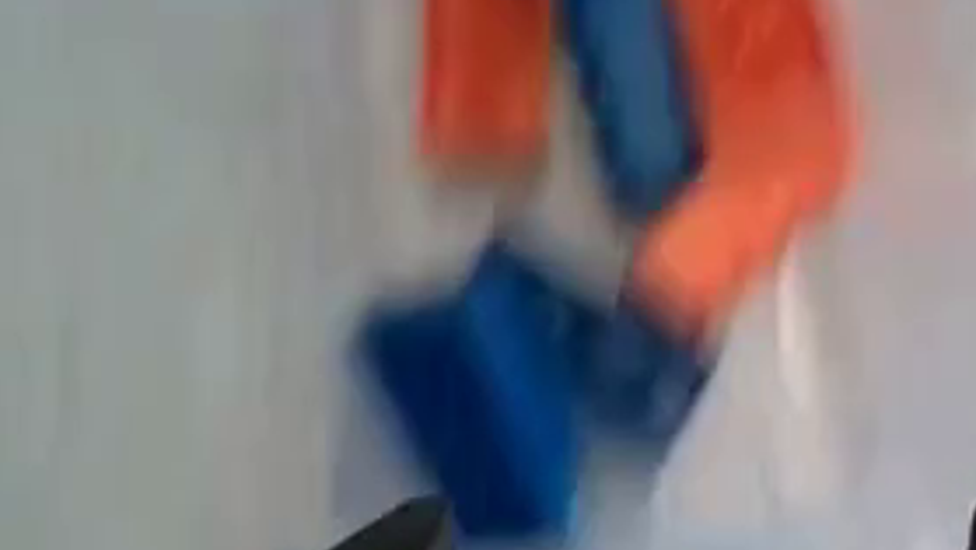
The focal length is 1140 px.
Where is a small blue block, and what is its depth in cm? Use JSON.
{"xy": [460, 352], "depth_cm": 24.2}
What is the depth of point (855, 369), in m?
0.30
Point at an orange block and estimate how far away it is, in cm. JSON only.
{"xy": [484, 78], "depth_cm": 28.0}
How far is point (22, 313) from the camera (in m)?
0.30
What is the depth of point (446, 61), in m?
0.28
